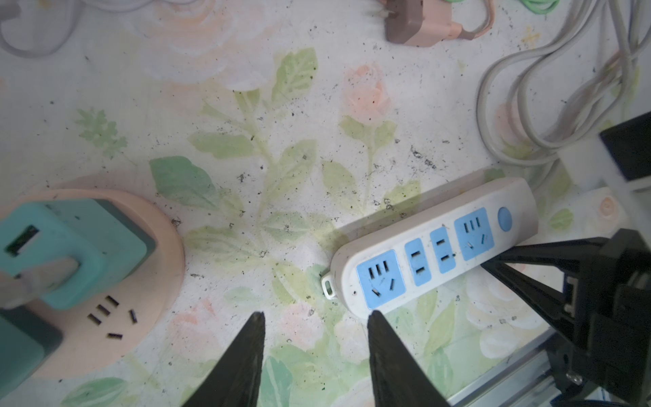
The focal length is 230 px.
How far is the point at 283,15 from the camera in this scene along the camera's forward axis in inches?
7.27

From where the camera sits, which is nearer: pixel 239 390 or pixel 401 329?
pixel 239 390

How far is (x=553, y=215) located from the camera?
249 millimetres

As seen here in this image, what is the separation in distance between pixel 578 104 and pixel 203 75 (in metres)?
0.389

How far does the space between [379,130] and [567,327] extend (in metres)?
0.196

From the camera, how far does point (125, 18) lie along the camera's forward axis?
160 millimetres

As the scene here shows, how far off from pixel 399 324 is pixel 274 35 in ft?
0.841

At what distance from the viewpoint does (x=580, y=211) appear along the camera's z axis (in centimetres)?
25.8

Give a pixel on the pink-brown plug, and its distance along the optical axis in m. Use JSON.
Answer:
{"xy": [419, 24], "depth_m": 0.181}

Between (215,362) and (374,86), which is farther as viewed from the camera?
(374,86)

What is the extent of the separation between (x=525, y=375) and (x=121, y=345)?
36.6cm

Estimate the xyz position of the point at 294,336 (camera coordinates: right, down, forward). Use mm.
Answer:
(-20, 107, 187)

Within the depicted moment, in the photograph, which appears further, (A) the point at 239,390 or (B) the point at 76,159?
(B) the point at 76,159

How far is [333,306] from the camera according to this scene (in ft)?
0.638

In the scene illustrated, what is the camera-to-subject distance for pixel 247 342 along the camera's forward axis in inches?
3.01

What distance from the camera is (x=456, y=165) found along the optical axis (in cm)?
22.2

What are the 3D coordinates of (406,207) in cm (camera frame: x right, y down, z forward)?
(8.0, 0.8, 21.0)

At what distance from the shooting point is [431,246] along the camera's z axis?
183 mm
